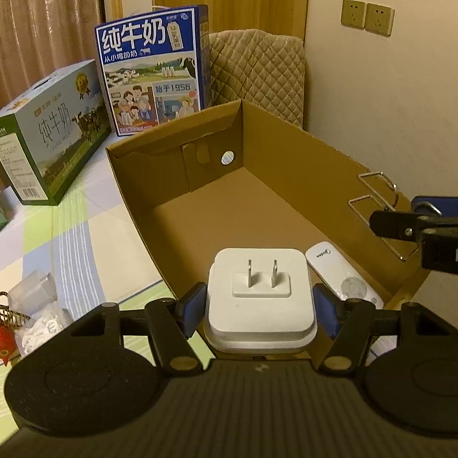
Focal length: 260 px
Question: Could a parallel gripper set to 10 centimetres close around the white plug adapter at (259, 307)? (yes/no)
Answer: yes

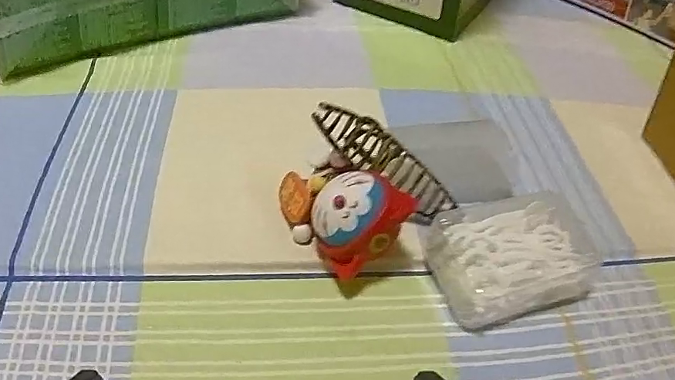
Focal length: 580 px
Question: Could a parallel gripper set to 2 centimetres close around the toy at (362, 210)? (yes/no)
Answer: no

